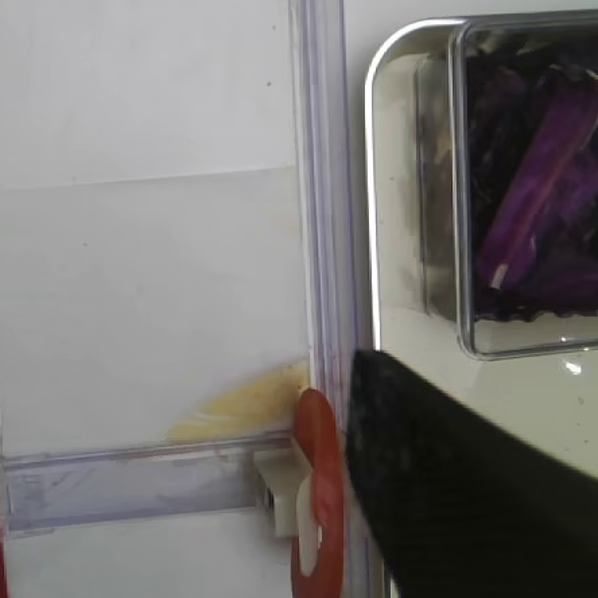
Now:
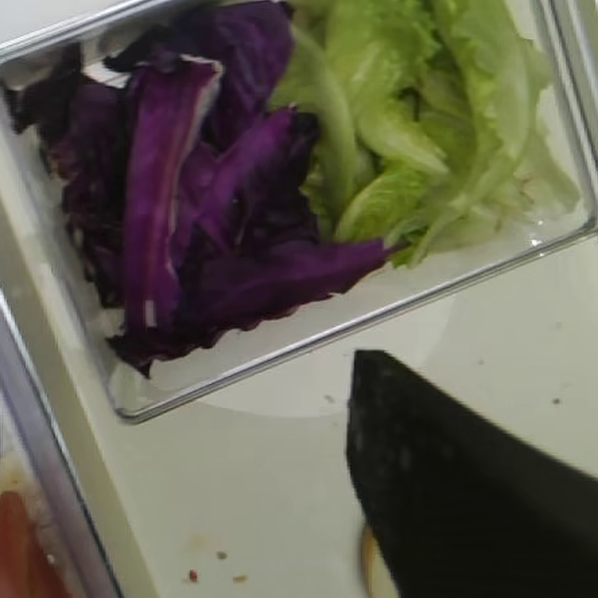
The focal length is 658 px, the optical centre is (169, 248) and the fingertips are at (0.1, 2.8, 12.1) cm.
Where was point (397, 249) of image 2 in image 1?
out of view
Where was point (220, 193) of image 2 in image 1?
[585, 194]
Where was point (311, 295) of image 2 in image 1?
out of view
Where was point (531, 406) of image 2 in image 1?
out of view
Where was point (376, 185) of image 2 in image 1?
out of view
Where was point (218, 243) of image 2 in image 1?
[571, 235]
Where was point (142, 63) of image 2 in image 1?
[553, 67]
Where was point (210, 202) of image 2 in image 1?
[576, 199]
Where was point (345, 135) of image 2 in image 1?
out of view
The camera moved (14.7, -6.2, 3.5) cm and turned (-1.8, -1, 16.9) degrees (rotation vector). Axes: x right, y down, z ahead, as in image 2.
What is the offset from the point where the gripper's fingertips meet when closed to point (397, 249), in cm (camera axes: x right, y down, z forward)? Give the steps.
Same point in image 1: out of view, so can't triangulate
Depth by eye ≈ 25.1 cm
Right of the camera = (x − centre x) × depth / focal length = (397 − 169) × 25.1 / 658 = 8.7 cm
Down from the camera = (y − centre y) × depth / focal length = (249 − 248) × 25.1 / 658 = 0.0 cm
From the fingertips = (right, down, depth) − fingertips = (8.7, 0.0, 25.1) − (0.1, 2.8, 12.1) = (8.6, -2.8, 13.0) cm
Between the fingers? no
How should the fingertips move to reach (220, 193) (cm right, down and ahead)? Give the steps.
Same point in image 1: (585, 194)
Lens distortion: small
Without the rotation = (585, 194) rotated by (1.8, 1, -16.9) degrees = (566, 50)
Disparity in x = 566 − 220 = 346 px
Pixels from centre = 566 − 169 = 397 px
Depth = (focal length × move right − pixels from centre × move ahead) / disparity = (658 × 14.7 − 397 × 3.5) / 346 = (9672.6 − 1389.5) / 346 = 8283.1 / 346 = 23.9 cm
Right of the camera = (x − centre x) × depth / focal length = (220 − 169) × 23.9 / 658 = 1.9 cm
Down from the camera = (y − centre y) × depth / focal length = (193 − 248) × 23.9 / 658 = -2.0 cm
From the fingertips = (right, down, depth) − fingertips = (1.9, -2.0, 23.9) − (0.1, 2.8, 12.1) = (1.8, -4.8, 11.8) cm
Between the fingers? no
